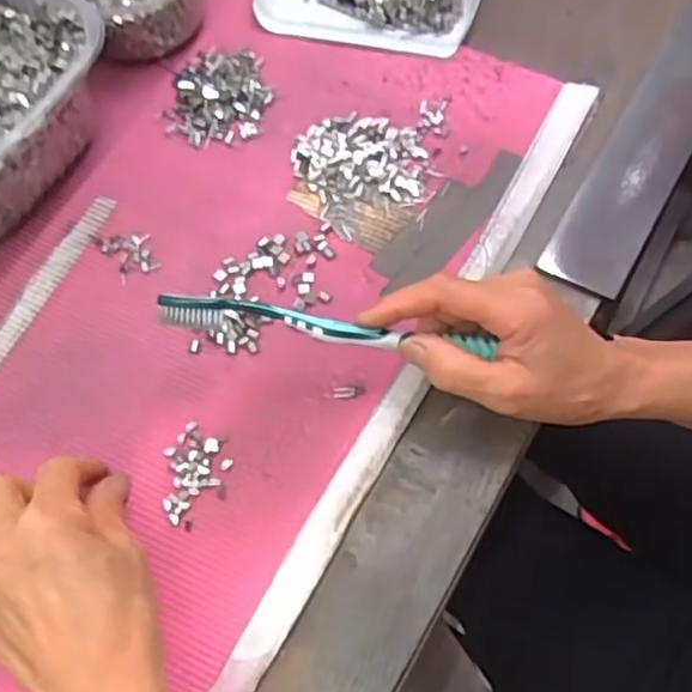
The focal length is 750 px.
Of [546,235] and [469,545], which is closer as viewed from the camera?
[469,545]

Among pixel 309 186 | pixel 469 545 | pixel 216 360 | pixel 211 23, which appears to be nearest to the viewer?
pixel 469 545

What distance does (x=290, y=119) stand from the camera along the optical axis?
0.497 meters

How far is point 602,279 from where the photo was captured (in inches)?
17.10

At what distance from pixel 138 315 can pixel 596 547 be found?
401 mm

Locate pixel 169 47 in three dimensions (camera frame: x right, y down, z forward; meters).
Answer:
(-0.117, -0.197, 0.511)

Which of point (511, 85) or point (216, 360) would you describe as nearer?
point (216, 360)

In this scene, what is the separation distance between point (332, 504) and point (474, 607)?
287 millimetres

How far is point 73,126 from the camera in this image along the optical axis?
0.463m

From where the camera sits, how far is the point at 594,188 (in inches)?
18.27

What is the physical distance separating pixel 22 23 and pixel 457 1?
10.87 inches

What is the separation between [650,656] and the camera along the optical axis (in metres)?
0.528

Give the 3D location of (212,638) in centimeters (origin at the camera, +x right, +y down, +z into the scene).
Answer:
(-6.6, 14.5, 36.7)

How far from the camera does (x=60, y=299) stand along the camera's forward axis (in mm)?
453

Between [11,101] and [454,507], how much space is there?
0.338m

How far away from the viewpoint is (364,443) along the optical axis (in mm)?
403

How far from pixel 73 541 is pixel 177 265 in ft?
0.623

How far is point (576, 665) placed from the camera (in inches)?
21.99

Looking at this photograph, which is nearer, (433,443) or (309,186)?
(433,443)

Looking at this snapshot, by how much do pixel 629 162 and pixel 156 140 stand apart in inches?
11.85

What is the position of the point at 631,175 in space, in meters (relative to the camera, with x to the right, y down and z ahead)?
(0.176, -0.104, 0.465)

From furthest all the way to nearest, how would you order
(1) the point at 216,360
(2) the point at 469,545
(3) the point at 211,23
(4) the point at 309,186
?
(3) the point at 211,23 → (4) the point at 309,186 → (1) the point at 216,360 → (2) the point at 469,545

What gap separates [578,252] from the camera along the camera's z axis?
0.444 metres
